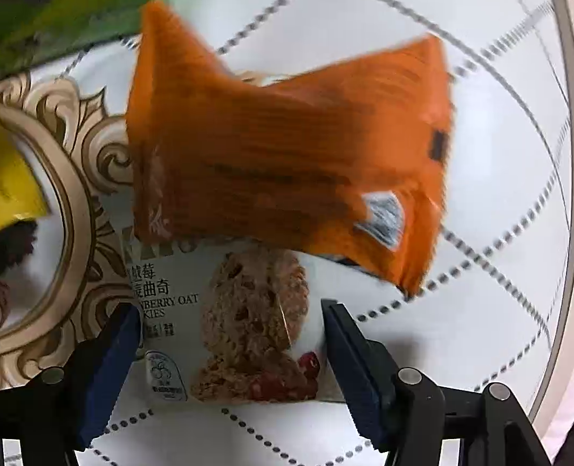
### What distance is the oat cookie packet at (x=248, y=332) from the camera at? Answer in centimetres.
~10 centimetres

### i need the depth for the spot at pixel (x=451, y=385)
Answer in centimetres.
~11 centimetres

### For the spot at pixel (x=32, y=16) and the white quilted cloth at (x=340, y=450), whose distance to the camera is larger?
the white quilted cloth at (x=340, y=450)

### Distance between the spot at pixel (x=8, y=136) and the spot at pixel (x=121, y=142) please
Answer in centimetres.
~7 centimetres

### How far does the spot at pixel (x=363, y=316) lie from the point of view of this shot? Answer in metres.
~0.11 metres

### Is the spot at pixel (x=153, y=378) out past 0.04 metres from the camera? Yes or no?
yes

